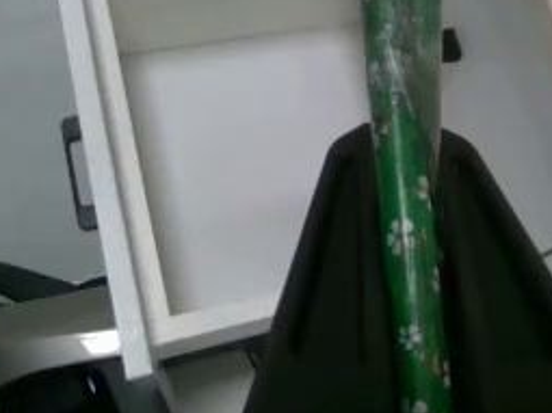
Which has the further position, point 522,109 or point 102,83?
point 102,83

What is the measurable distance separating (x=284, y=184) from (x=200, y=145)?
0.093 metres

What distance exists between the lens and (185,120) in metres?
0.724

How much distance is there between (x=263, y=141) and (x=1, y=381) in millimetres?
370

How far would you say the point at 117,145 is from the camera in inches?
22.22

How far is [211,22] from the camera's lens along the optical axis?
0.702m

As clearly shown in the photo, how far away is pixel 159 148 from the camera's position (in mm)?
715

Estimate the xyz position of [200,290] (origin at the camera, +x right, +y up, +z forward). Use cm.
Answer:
(-7.0, -7.9, 68.1)

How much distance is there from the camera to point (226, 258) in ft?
2.261

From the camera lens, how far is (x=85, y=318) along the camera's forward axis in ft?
2.619

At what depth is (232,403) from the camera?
2.602 ft

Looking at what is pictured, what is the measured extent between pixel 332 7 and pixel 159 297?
14.01 inches

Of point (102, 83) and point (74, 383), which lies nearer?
point (102, 83)

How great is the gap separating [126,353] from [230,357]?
32.5cm

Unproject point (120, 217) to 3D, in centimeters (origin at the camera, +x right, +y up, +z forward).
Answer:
(-11.0, -0.7, 51.8)

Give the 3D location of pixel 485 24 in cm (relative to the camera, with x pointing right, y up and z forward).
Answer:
(12.5, 10.8, 40.4)

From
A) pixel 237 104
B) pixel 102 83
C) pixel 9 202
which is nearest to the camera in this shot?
pixel 102 83

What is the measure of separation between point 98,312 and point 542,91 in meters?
0.584

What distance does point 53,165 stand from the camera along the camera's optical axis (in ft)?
3.519

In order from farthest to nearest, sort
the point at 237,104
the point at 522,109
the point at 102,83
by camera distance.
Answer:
the point at 237,104
the point at 102,83
the point at 522,109

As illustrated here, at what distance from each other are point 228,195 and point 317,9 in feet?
0.693

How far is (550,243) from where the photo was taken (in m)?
0.380

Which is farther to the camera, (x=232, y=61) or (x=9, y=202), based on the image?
(x=9, y=202)
